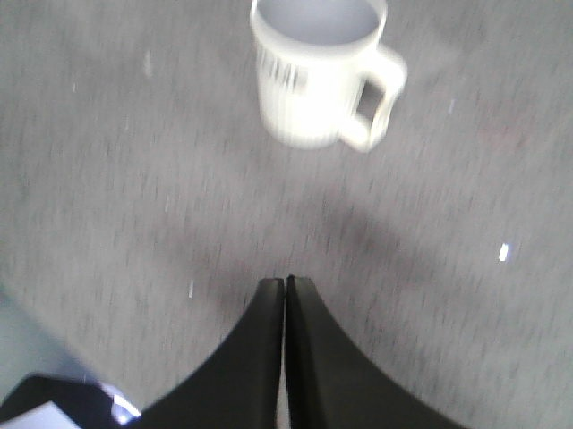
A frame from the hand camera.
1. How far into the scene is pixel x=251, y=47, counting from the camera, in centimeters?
Somewhere near 39.1 centimeters.
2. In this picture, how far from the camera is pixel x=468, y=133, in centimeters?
35.4 centimeters.
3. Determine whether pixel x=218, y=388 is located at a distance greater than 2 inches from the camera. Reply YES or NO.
YES
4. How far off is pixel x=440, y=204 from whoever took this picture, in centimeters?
Close to 32.5 centimeters.
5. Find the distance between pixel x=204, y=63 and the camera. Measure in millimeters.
Somewhere near 380 millimeters.
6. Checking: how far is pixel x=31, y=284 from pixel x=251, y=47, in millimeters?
Just about 255 millimeters.
